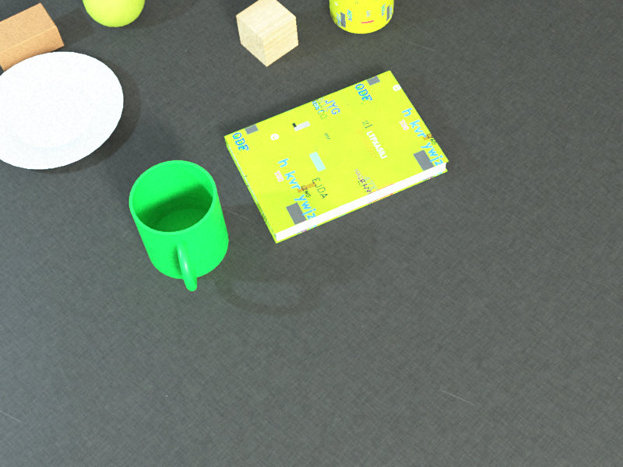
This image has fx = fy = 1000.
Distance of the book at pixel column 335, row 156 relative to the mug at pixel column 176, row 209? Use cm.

18.3cm.

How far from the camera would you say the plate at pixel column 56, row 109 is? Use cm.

117.2cm.

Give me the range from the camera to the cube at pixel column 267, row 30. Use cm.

115.5cm.

